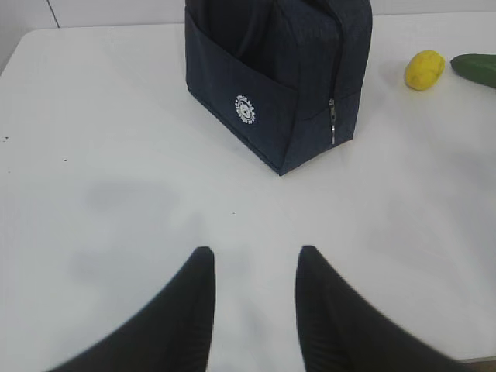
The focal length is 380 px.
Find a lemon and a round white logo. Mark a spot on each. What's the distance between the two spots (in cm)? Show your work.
Lemon: pixel (426, 67), depth ≈ 51.3 cm
Round white logo: pixel (245, 110), depth ≈ 42.4 cm
Gap across the image ≈ 25.1 cm
Depth gap = 51.3 − 42.4 = 8.9 cm
Distance = √(gap across the image² + depth gap²) = √(25.1² + 8.9²) = 26.6 cm
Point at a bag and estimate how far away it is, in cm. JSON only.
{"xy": [276, 66], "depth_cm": 35.6}
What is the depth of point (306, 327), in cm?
10.1
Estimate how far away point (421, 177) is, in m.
0.439
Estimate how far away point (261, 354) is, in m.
0.321
